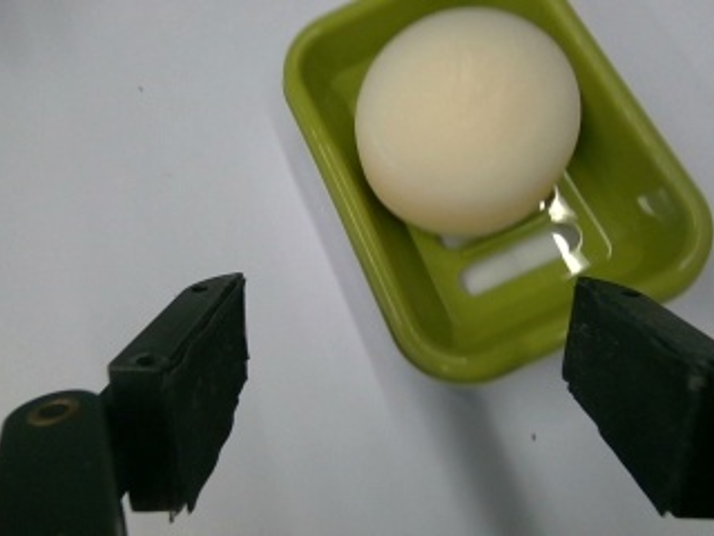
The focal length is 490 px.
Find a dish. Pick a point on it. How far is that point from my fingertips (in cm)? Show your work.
Where the fingertips would meet: at (396, 296), depth: about 11.2 cm
Dish: at (467, 324), depth: about 15.8 cm
Forward = object depth - fingertip depth = 15.8 - 11.2 = 4.6 cm
Right of the fingertips: about 2.7 cm
Down from the fingertips: about 1.2 cm
Total distance = sqrt(forward^2 + right^2 + down^2) = sqrt(4.6^2 + 2.7^2 + 1.2^2) = 5.5 cm
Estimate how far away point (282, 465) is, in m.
0.167
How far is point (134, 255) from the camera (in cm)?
19.5
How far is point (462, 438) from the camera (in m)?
0.159
